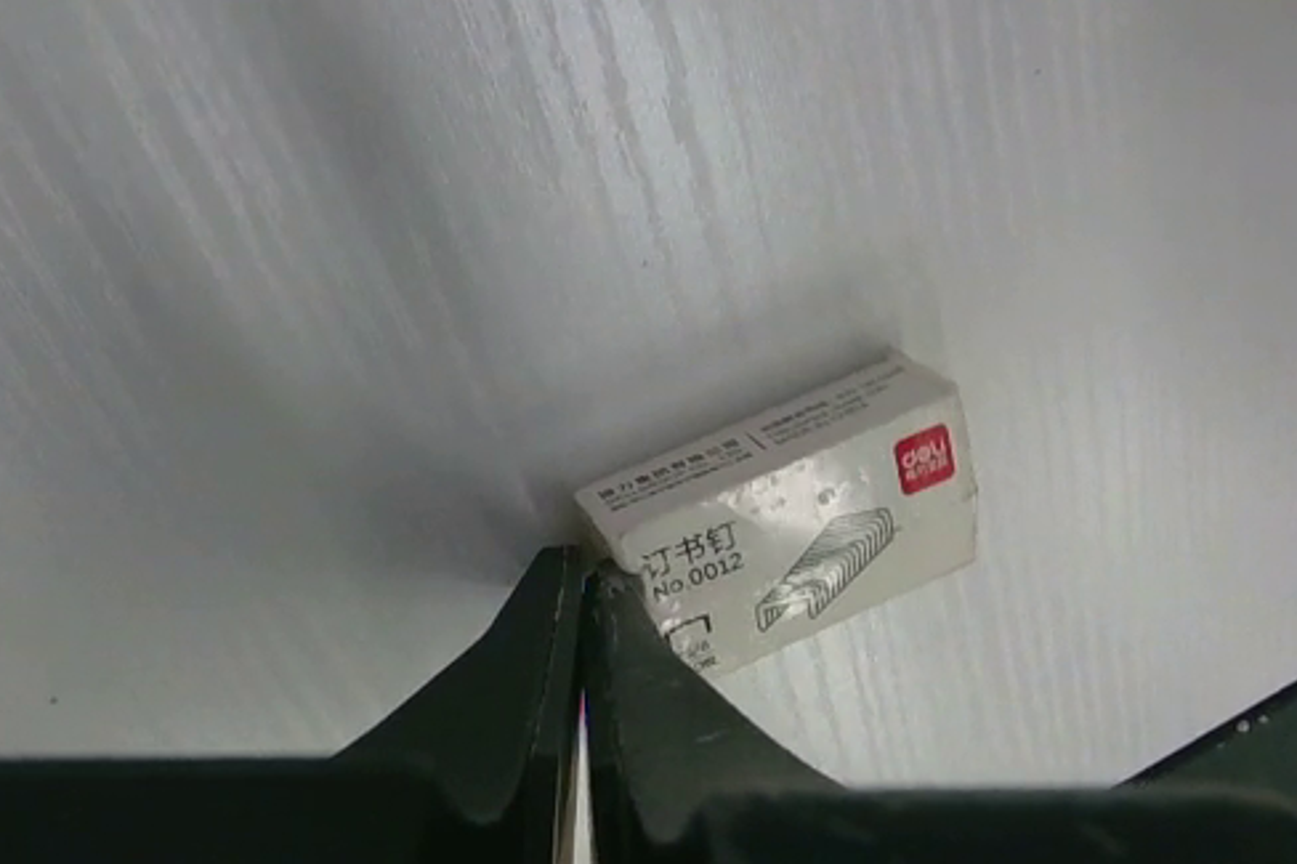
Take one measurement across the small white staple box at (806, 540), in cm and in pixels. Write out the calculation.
Real span ≈ 3.1 cm
Edges: (755, 419), (840, 619)
Span in the image = sqrt((840 - 755)^2 + (619 - 419)^2) = 217 px
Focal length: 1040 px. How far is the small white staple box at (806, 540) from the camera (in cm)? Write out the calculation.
Depth = focal length * real span / span in the image = 1040 * 3.1 / 217 = 14.9 cm
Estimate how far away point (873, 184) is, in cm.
13.9
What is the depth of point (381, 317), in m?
0.125
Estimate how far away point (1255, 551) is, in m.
0.205
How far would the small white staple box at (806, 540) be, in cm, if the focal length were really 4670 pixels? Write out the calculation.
Depth = focal length * real span / span in the image = 4670 * 3.1 / 217 = 66.7 cm
